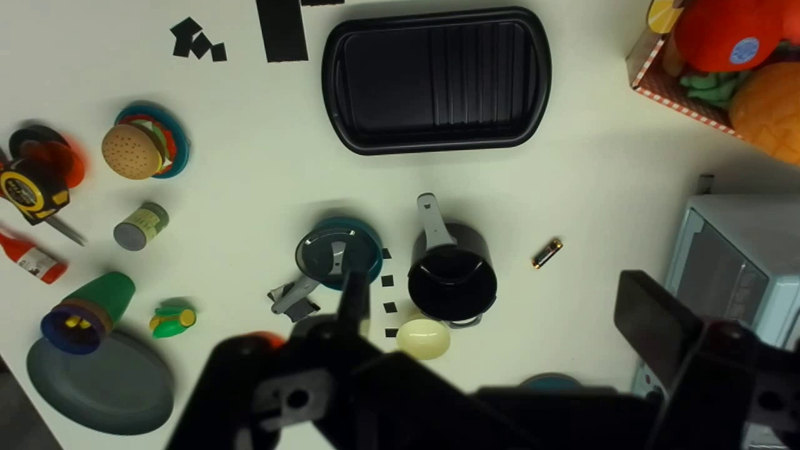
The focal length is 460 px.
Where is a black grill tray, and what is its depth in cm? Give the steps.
Position in the image: (437, 81)
Edge pixels: (322, 93), (551, 73)
Apparent size = √((551 - 322)² + (93 - 73)²) = 230 px
Physical size ≈ 26.0 cm
Depth = focal length × physical size / apparent size = 460 × 26.0 / 230 = 52.0 cm
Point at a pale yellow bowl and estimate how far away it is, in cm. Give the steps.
Position in the image: (423, 338)
Edge pixels: (396, 339), (450, 339)
Apparent size = 450 - 396 = 54 px
Physical size ≈ 8.4 cm
Depth = focal length × physical size / apparent size = 460 × 8.4 / 54 = 71.6 cm
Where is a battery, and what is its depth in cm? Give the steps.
Position in the image: (547, 254)
Edge pixels: (533, 266), (560, 240)
Apparent size = √((560 - 533)² + (266 - 240)²) = 37 px
Physical size ≈ 5.2 cm
Depth = focal length × physical size / apparent size = 460 × 5.2 / 37 = 64.6 cm
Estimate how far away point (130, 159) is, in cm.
55.0
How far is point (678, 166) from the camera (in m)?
0.577
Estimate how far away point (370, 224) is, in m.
0.644
